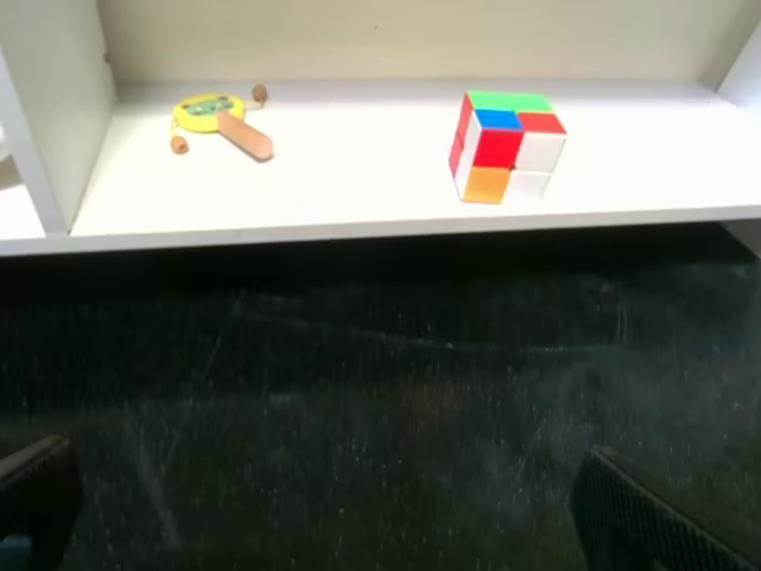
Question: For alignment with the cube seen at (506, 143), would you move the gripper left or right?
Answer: Right

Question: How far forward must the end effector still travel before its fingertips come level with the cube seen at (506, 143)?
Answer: 22.8 centimeters

